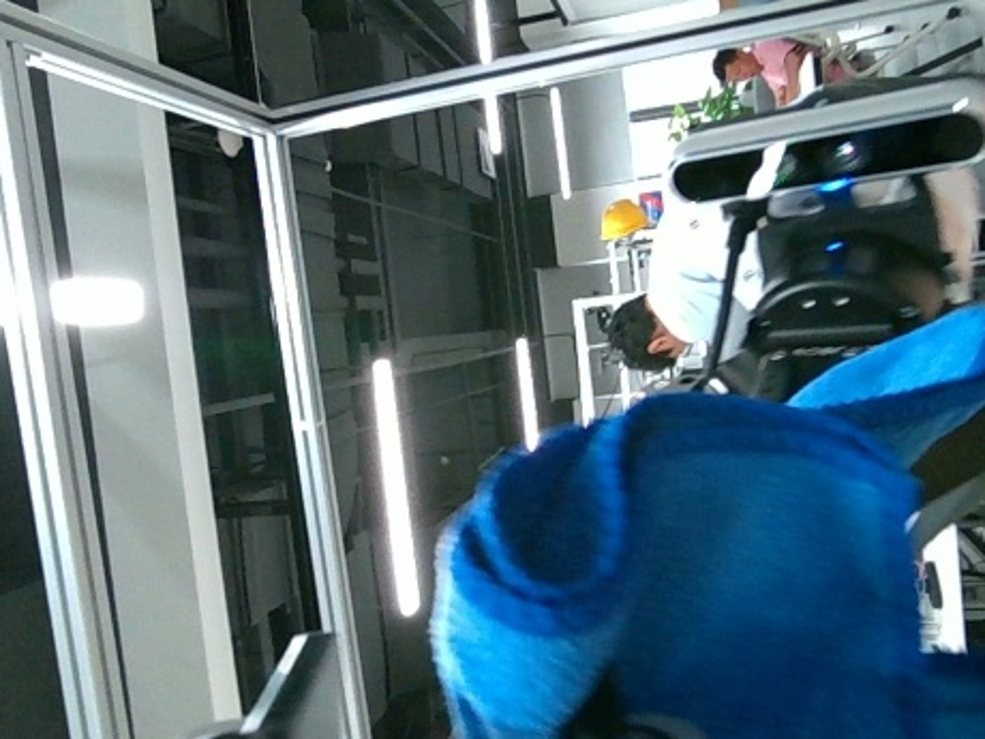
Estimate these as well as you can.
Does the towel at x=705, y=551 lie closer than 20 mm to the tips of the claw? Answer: no
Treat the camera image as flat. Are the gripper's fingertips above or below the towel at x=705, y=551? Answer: below
